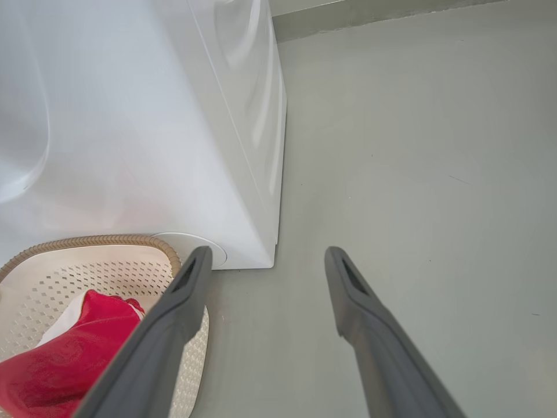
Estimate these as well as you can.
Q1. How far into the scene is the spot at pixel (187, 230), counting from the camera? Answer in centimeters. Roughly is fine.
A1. 34

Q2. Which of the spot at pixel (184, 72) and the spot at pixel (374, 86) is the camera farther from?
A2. spot at pixel (374, 86)

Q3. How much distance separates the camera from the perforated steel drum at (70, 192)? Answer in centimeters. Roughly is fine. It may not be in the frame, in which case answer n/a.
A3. n/a

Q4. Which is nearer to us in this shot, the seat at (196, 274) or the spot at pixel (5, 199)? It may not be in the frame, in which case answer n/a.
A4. n/a

